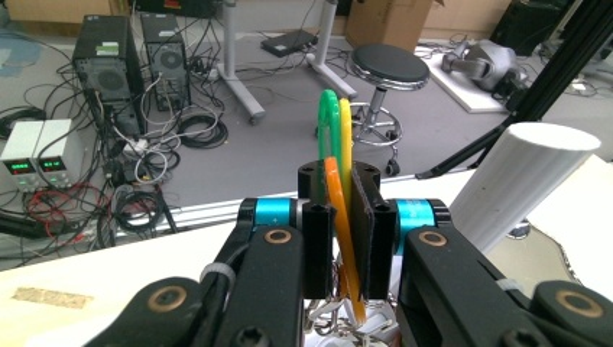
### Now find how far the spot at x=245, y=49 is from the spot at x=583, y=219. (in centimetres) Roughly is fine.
200 cm

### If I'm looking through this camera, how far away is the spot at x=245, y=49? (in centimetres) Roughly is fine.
206 cm

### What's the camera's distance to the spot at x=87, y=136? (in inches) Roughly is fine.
51 in

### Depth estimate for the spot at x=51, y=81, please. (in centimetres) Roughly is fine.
153 cm

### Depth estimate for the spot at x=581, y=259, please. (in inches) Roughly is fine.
16 in

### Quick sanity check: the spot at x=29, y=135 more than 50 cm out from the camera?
yes

